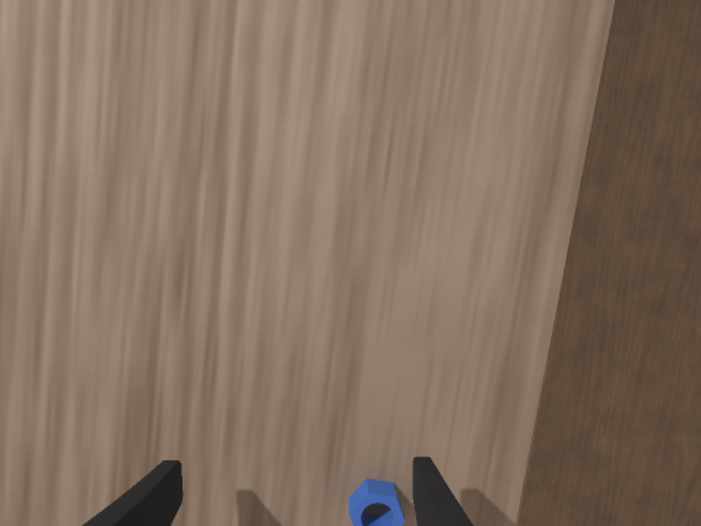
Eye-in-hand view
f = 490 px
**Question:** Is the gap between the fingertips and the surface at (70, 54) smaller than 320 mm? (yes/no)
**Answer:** yes

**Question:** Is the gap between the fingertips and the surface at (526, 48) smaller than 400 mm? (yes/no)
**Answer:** yes

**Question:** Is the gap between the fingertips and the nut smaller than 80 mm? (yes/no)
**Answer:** yes

